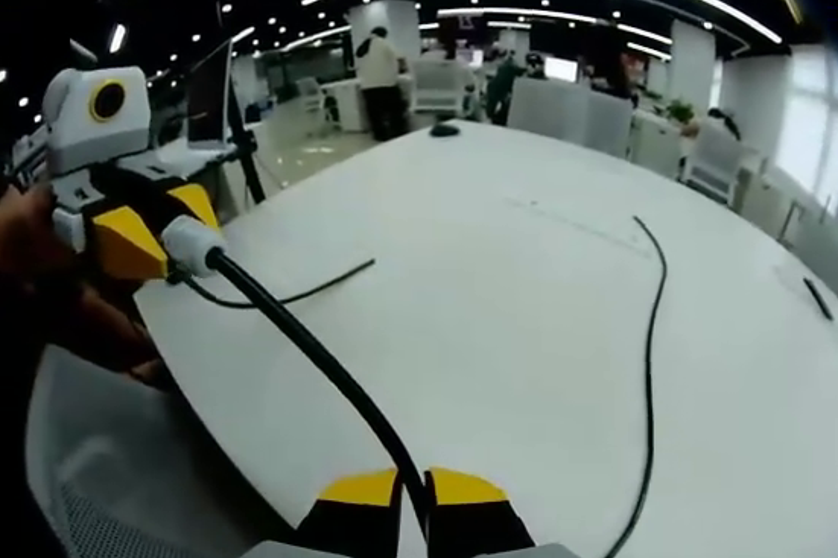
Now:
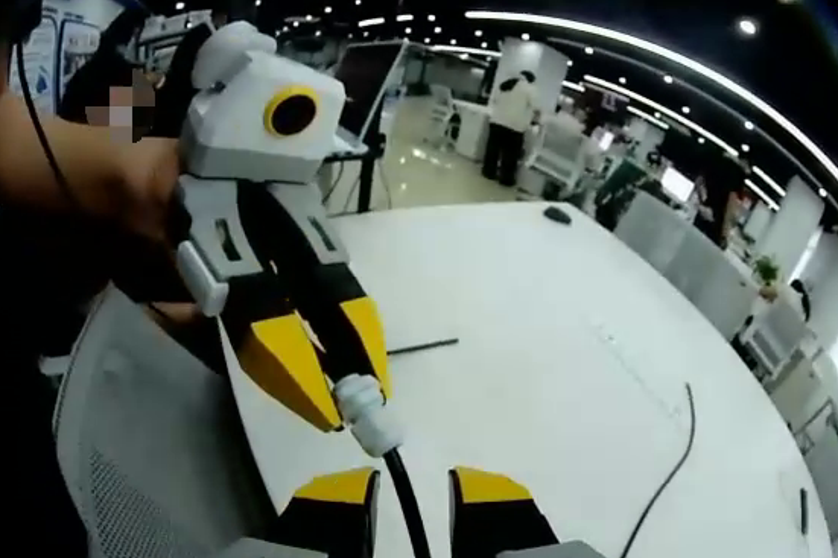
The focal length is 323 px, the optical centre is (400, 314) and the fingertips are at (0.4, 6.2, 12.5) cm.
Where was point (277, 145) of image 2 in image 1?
[107, 127]
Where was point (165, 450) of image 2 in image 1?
[134, 471]
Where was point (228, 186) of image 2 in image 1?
[83, 171]
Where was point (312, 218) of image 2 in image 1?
[150, 166]
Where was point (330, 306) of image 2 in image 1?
[160, 198]
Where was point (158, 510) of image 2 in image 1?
[141, 533]
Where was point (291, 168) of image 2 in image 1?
[123, 140]
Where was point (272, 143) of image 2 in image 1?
[103, 127]
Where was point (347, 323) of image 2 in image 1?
[173, 198]
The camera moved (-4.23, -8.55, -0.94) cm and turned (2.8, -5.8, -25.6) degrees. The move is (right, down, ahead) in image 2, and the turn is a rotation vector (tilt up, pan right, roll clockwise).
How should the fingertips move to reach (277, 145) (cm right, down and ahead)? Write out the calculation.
Match in image 1: (107, 127)
Lens distortion: too large to triangulate
Estimated depth: about 13.6 cm
Right of the camera: about -6.1 cm
Down from the camera: about -8.4 cm
From the fingertips = (right, down, depth) - fingertips = (-6.1, -8.4, 13.6) - (0.4, 6.2, 12.5) = (-6.5, -14.6, 1.1) cm
Is that point where the fingertips would close? no
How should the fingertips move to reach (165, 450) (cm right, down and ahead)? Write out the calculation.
Match in image 1: (134, 471)
Lens distortion: too large to triangulate
Estimated depth: about 21.3 cm
Right of the camera: about -21.2 cm
Down from the camera: about 12.3 cm
From the fingertips = (right, down, depth) - fingertips = (-21.2, 12.3, 21.3) - (0.4, 6.2, 12.5) = (-21.6, 6.1, 8.8) cm
Is that point where the fingertips would close? no
